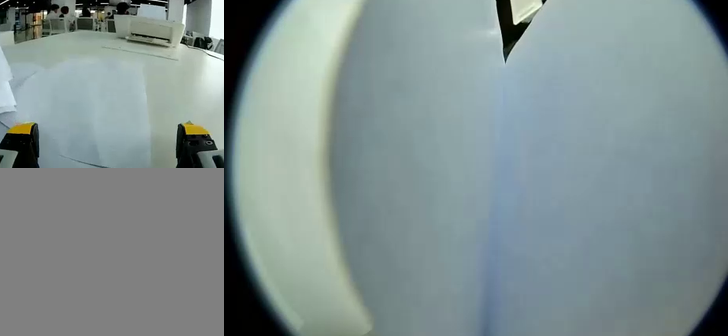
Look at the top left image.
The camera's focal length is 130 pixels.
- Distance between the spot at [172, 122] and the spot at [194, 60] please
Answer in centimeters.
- 42.0 cm
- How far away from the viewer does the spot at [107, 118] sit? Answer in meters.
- 0.146 m
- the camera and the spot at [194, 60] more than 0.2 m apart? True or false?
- True
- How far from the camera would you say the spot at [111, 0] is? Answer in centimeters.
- 264.8 cm
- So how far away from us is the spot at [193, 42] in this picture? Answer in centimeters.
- 212.5 cm
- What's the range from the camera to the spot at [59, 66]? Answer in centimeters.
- 27.3 cm
